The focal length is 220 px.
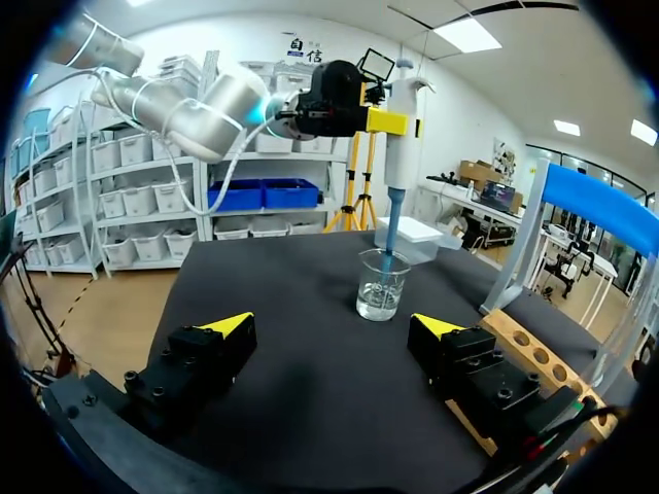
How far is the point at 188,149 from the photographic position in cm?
27.5

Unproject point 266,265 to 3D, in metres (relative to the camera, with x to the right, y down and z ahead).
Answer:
(-0.127, 0.047, 0.393)

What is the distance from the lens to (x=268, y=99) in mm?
328

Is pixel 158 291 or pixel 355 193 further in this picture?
pixel 355 193

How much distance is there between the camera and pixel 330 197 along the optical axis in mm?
2176

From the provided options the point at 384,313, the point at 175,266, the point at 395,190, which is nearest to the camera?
the point at 395,190

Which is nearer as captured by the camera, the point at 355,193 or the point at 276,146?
the point at 276,146

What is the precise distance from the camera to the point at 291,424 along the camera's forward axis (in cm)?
13.5

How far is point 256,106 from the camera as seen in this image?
31.5 cm

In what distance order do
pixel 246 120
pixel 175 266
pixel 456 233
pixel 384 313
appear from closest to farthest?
pixel 384 313 < pixel 246 120 < pixel 175 266 < pixel 456 233

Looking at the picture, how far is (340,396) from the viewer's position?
16.9 centimetres

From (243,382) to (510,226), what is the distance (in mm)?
4067

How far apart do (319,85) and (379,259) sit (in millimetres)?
243

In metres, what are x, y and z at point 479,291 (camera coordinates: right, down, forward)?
(0.282, 0.100, 0.344)

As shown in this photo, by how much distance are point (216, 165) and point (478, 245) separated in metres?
2.380

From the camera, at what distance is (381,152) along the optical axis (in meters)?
2.319

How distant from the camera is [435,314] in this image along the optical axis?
11.39 inches

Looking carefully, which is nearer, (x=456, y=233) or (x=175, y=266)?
(x=175, y=266)

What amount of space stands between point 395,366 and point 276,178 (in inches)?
82.57

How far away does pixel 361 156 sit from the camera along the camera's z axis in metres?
2.204

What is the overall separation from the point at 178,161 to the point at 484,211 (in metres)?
2.491

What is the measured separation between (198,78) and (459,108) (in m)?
3.390

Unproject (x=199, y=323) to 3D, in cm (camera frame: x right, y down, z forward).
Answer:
(-17.5, 10.9, 22.9)
